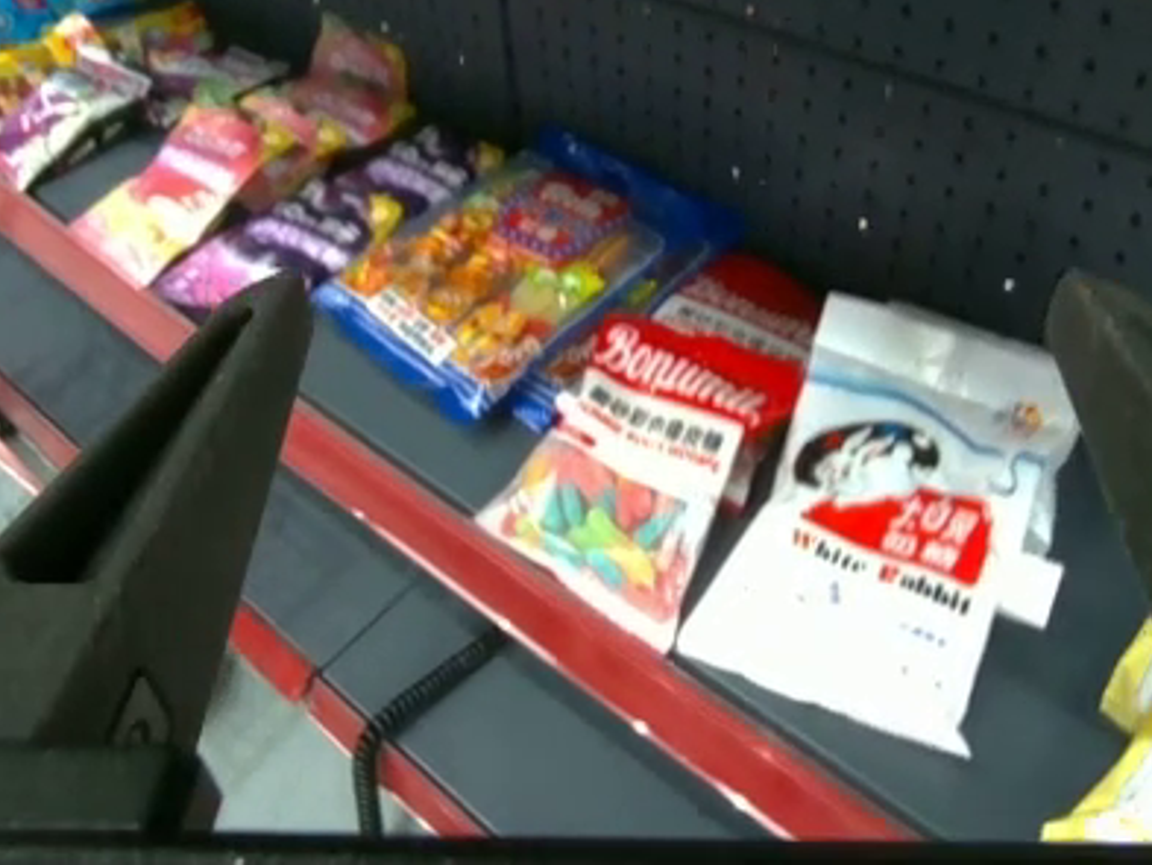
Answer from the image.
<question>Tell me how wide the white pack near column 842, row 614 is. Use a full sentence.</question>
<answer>The width of the white pack near column 842, row 614 is 4.7 inches.</answer>
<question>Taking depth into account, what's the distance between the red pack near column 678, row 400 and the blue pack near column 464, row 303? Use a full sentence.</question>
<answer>Taking depth into account, the red pack near column 678, row 400 and the blue pack near column 464, row 303 are 6.4 inches apart.</answer>
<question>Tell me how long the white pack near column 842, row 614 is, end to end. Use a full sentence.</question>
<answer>The estimate for the length of the white pack near column 842, row 614 is 8.4 inches.</answer>
